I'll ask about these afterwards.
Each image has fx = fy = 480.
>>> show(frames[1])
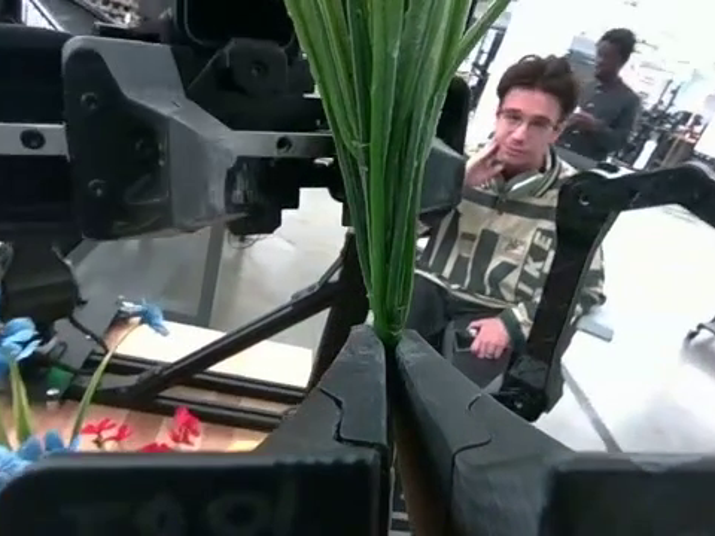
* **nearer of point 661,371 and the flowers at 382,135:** the flowers at 382,135
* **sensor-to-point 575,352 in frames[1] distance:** 2878 mm
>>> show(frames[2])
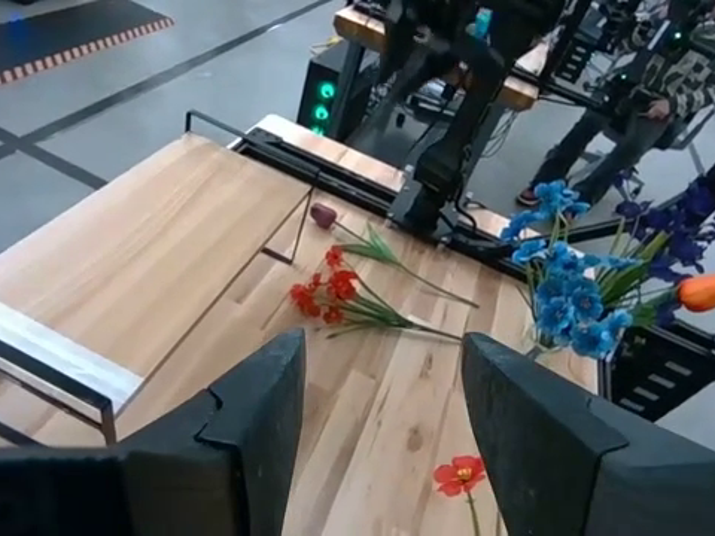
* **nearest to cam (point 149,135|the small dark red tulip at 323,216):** the small dark red tulip at 323,216
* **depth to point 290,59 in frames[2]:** 3366 mm
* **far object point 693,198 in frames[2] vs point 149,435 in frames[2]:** point 693,198 in frames[2]
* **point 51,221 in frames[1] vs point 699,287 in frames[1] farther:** point 699,287 in frames[1]
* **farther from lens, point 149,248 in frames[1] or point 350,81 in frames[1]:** point 149,248 in frames[1]
